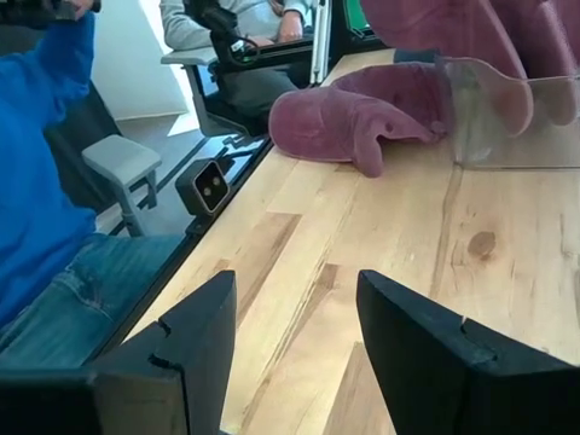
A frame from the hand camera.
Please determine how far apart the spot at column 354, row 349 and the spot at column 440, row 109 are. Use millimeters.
Estimated: 287 mm.
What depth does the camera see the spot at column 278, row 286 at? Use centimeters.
Its depth is about 31.8 cm.
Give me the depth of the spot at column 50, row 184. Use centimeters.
About 67.4 cm.
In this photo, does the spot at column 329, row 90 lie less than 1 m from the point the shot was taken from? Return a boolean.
true
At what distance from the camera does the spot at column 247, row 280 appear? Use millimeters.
Approximately 333 mm.
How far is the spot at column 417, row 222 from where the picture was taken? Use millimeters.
Around 333 mm.
